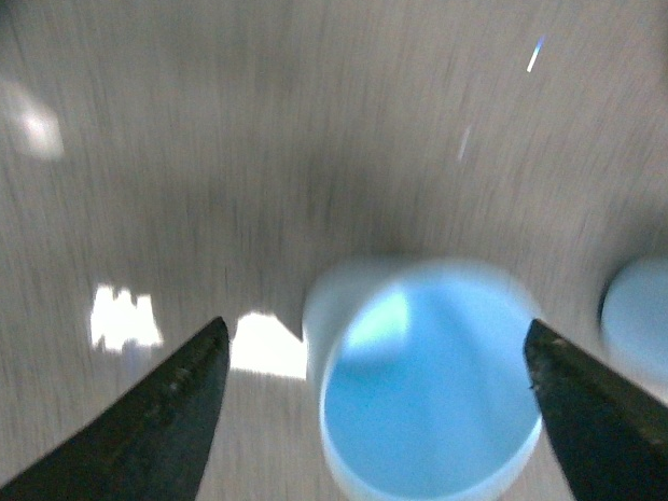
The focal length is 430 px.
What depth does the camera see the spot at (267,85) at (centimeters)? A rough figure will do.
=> Somewhere near 19 cm.
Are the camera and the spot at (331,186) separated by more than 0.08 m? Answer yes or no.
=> yes
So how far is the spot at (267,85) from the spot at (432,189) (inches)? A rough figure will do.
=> The distance is about 4 in.
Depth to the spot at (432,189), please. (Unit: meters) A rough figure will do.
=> Somewhere near 0.21 m.
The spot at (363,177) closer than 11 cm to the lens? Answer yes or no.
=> no
